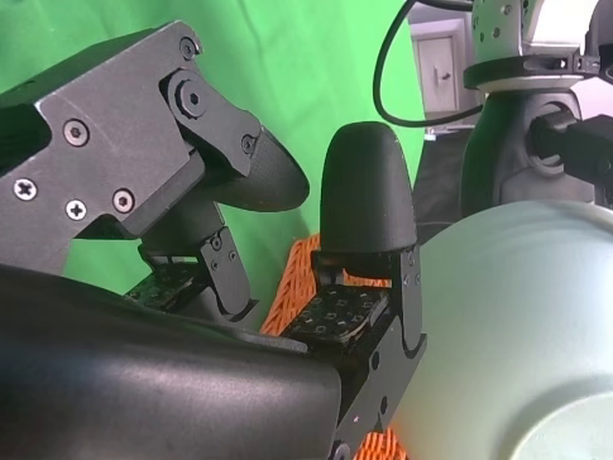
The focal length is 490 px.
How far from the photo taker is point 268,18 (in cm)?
38.1

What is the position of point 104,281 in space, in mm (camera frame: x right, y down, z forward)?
(-101, 26, 253)

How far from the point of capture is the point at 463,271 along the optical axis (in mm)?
236

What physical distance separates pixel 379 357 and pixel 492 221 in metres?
0.140

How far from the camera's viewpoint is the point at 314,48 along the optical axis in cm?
46.5

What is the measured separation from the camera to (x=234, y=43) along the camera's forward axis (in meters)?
0.337

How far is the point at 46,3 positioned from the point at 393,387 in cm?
20.1

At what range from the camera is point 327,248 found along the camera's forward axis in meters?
0.171

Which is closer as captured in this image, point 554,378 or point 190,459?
point 190,459

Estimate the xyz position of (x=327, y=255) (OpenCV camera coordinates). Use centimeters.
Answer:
(0.8, 0.9, 17.4)

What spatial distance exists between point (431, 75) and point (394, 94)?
157.7 centimetres

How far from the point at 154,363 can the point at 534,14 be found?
27.5 cm

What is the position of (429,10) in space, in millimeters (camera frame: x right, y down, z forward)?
(498, -888, 1992)

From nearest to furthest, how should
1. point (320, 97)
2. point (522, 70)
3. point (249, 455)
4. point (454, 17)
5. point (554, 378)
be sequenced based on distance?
point (249, 455), point (554, 378), point (522, 70), point (320, 97), point (454, 17)

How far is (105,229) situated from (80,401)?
4.9 cm

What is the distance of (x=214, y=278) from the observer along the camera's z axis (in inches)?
6.84

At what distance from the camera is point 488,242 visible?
0.792 feet

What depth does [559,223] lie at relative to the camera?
0.237m

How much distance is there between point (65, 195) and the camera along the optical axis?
91 mm

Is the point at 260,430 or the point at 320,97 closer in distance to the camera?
the point at 260,430

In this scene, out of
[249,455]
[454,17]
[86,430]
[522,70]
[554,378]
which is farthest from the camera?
[454,17]

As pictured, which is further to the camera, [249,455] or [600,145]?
[600,145]

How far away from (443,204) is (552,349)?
1.010m
